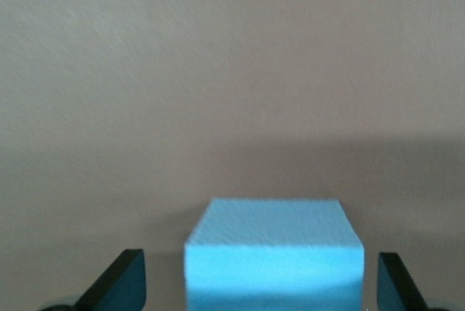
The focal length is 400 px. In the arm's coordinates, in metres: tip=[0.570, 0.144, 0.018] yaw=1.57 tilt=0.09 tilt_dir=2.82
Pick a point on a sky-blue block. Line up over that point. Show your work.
Sky-blue block: pixel (271, 279)
Where the gripper would land: (265, 261)
Offset right in the image ≈ 0.003 m
Offset up in the image ≈ 0.007 m (measured in the arm's xy plane; from this camera angle, the point appears below the landing spot)
Image right, in the arm's axes = (cos(yaw), sin(yaw)) = (cos(1.57), sin(1.57)) = (0.001, 1.000)
Image up, in the arm's axes = (-sin(yaw), cos(yaw)) = (-1.000, 0.001)
Move = offset right × image right + offset up × image up = 0.003 × (0.001, 1.000) + 0.007 × (-1.000, 0.001) = (-0.007, 0.003) m
Goal = tip + move = (0.570, 0.144) + (-0.007, 0.003) = (0.563, 0.147) m
Length of the move = √((-0.007)² + 0.003²) = 0.008 m
Lined up already (within 0.02 m)? 0.008 < 0.02, so yes
